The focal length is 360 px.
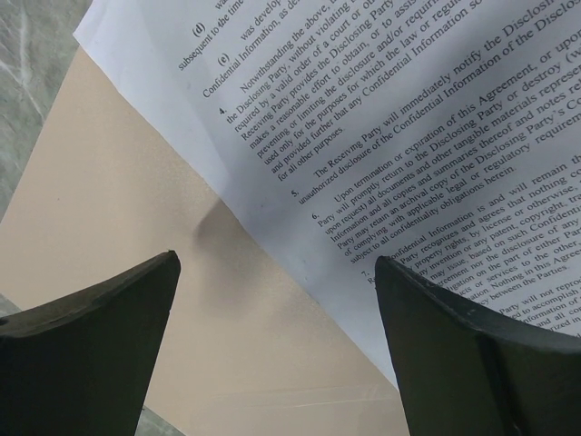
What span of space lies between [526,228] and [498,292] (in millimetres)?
30

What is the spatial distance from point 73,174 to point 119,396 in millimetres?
111

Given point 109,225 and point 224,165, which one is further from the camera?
point 109,225

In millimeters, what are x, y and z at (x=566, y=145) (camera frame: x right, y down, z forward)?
(97, -26, 123)

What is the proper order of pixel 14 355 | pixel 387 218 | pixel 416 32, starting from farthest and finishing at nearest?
pixel 387 218 → pixel 416 32 → pixel 14 355

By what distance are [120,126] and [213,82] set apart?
4.8 centimetres

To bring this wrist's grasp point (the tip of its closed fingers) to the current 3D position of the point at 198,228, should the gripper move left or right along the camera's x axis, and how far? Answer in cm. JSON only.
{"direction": "left", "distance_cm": 3.6}

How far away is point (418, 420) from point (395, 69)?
11.3cm

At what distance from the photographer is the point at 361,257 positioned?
153mm

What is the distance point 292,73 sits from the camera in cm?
13.1

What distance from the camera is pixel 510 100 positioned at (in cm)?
12.1

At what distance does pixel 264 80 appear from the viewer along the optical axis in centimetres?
13.4

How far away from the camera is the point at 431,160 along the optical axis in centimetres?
13.3

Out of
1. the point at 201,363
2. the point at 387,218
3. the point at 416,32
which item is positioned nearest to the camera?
the point at 416,32

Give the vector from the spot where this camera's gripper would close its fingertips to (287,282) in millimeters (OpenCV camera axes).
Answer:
(5, 11, 16)

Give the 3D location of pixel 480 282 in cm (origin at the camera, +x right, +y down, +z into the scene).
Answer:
(8.0, 2.6, 14.7)

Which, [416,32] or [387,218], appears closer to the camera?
[416,32]

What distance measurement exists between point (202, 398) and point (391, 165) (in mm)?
168

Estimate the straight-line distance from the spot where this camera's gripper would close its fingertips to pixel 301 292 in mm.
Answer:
26

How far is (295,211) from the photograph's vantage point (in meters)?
0.151

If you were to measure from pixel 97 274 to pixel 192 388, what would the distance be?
0.084m

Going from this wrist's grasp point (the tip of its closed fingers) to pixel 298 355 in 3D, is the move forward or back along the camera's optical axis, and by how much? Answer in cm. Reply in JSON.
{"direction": "forward", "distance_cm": 3.1}

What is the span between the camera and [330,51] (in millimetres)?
126

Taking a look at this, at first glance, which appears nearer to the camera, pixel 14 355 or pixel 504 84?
pixel 14 355

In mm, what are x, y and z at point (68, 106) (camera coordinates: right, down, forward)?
(-96, -49, 153)

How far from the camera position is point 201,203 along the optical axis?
0.519ft

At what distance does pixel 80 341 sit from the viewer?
81 millimetres
